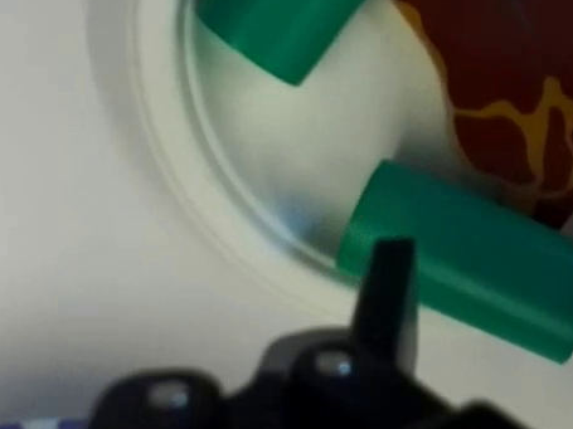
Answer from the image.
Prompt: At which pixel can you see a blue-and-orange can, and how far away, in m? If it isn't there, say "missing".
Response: missing

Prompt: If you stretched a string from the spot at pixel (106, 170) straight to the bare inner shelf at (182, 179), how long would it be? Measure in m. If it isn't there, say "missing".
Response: missing

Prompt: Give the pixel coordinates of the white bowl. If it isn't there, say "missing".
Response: (173, 115)

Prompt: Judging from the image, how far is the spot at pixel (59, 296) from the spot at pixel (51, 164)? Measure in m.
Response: 0.033

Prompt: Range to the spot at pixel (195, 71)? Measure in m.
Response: 0.218

